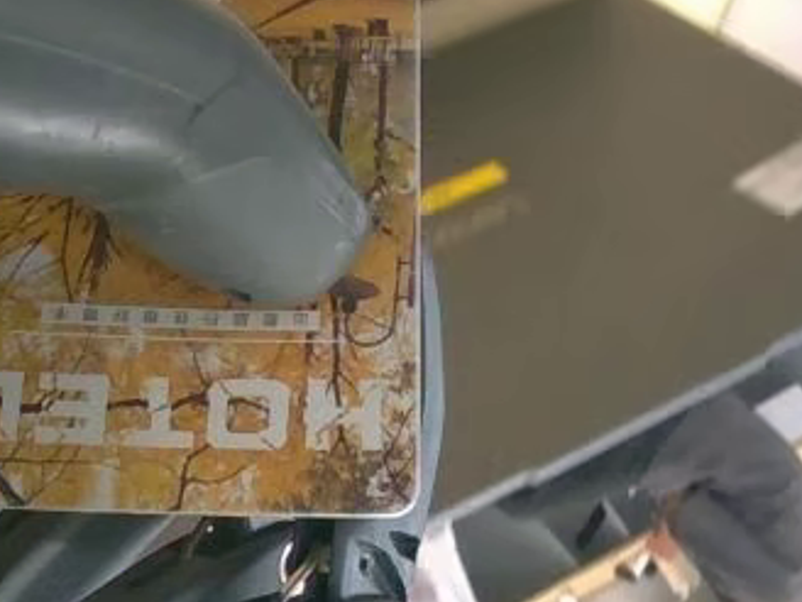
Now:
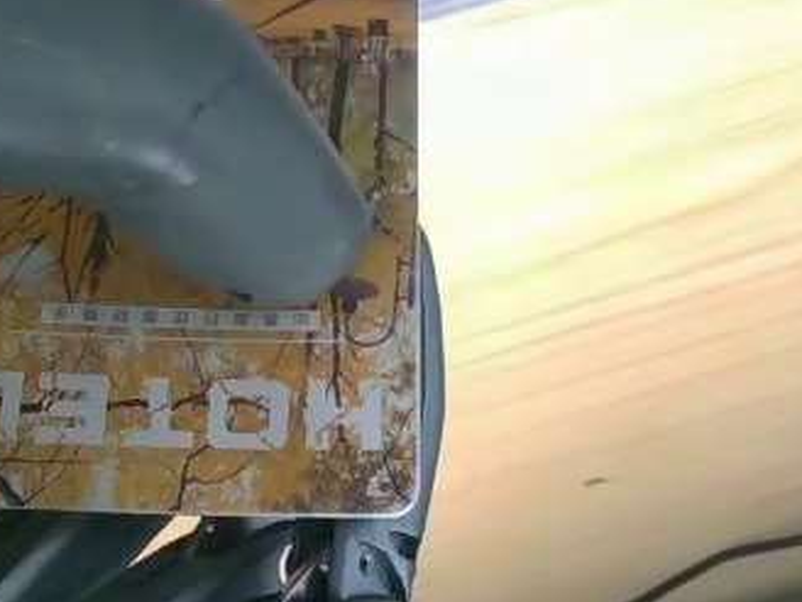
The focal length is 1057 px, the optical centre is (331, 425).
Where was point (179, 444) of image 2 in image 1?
moved
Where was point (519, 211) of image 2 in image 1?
out of view
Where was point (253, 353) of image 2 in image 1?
moved
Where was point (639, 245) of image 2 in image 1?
out of view
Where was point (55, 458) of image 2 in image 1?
moved
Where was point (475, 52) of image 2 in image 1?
out of view
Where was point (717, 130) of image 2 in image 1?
out of view
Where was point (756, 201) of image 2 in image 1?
out of view
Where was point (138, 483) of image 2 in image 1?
moved
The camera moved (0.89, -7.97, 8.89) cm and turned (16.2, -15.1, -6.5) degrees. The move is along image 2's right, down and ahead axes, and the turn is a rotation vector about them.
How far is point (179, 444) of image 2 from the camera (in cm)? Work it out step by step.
Same point in image 1: it moved, so can't triangulate
Depth by eye ≈ 12.0 cm
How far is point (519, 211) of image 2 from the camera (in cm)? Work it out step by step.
Same point in image 1: out of view, so can't triangulate
Depth by eye ≈ 24.5 cm
